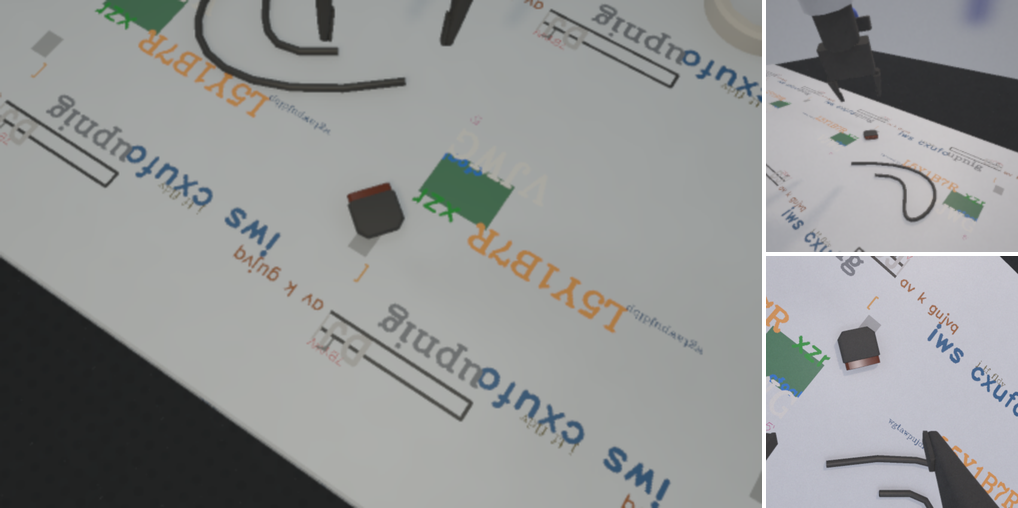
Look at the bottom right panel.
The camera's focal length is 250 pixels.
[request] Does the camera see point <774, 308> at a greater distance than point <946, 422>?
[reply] no
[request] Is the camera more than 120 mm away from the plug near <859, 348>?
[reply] yes
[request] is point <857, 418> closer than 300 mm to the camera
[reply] yes
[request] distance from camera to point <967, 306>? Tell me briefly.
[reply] I'd estimate 250 mm.
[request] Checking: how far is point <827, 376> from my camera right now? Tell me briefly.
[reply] 224 mm or so.
